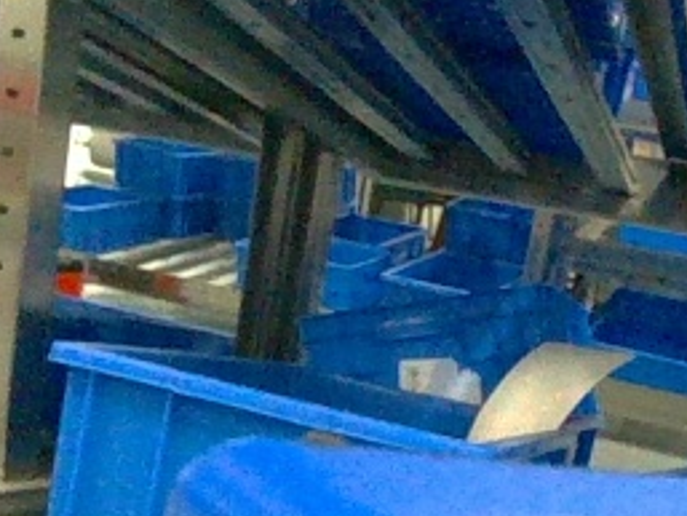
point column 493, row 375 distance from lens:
50 inches.
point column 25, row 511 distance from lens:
37 inches.
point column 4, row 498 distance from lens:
37 inches.
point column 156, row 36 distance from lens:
43 inches.
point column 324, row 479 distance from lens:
3 inches.
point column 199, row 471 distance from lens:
3 inches.
